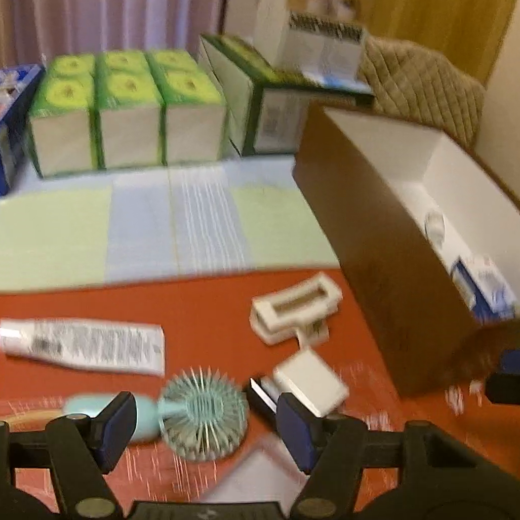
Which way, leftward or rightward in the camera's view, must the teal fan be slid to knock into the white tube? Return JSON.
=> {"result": "leftward"}
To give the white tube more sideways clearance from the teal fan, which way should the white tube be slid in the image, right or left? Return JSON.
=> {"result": "left"}
